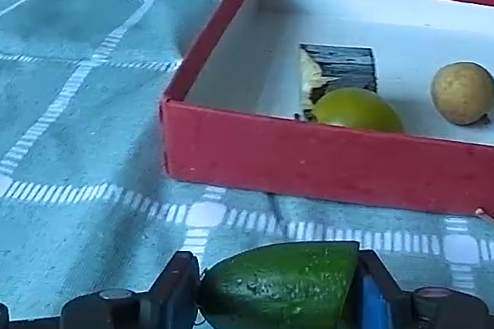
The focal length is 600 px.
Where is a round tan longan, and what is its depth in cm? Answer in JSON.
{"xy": [464, 91], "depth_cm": 25.0}
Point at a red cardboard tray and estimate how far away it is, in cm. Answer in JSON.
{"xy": [483, 178], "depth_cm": 19.8}
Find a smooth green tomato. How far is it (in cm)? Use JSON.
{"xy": [356, 111], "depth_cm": 21.3}
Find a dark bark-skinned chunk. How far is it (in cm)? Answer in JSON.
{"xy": [339, 69], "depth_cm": 23.3}
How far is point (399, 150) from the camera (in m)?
0.20
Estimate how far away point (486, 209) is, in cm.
20.7
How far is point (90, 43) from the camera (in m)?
0.32
